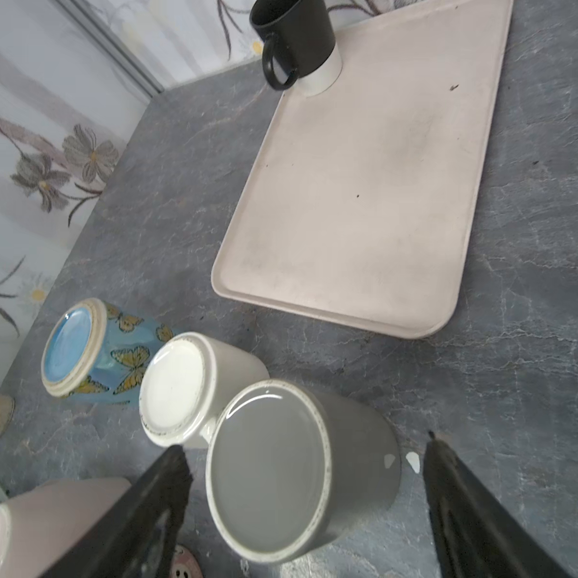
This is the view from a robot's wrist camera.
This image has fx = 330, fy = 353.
<question>If the end effector travels 56 mm straight along where it's pointed, does it stop short of the grey mug seen at (279, 476)?</question>
<answer>no</answer>
<question>how far sideways is the grey mug seen at (279, 476) from the tool tip
Tell me briefly.</question>
<answer>Should be 10 mm to the left.</answer>
<question>by how far is the grey mug seen at (279, 476) above or below the gripper axis in the wrist cam image
Tell me briefly.</question>
<answer>64 mm down relative to the gripper axis.</answer>
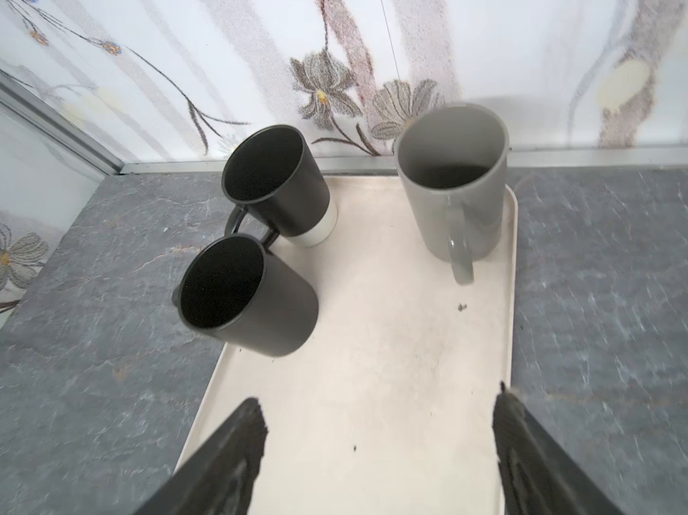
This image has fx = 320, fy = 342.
<question>If the end effector travels 110 mm straight along where it's pointed, does it stop short of the beige tray seen at (377, 354)?</question>
<answer>yes</answer>
<question>how far sideways is the beige tray seen at (377, 354) from the tool tip
Tell me briefly.</question>
<answer>Should be 4 mm to the right.</answer>
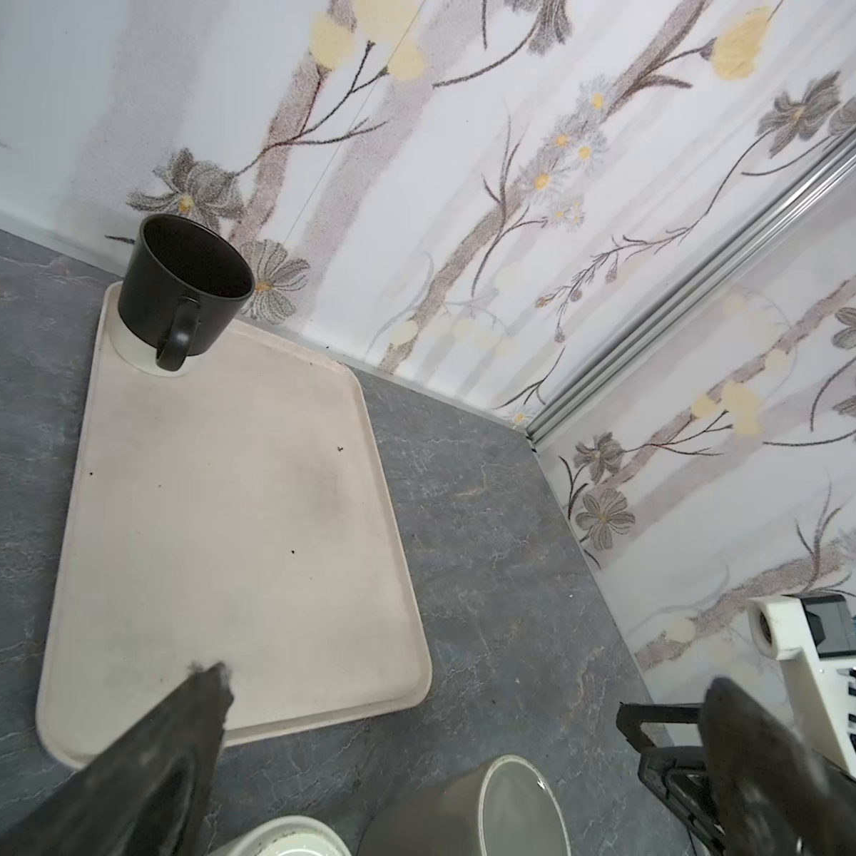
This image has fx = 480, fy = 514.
<question>If the end effector travels 150 mm straight along where it's pointed, does it stop short of the black mug seen at (184, 289)?</question>
<answer>yes</answer>
<question>how far sideways is the black mug seen at (184, 289) from the tool tip
Tell me briefly.</question>
<answer>Should be 202 mm to the left.</answer>
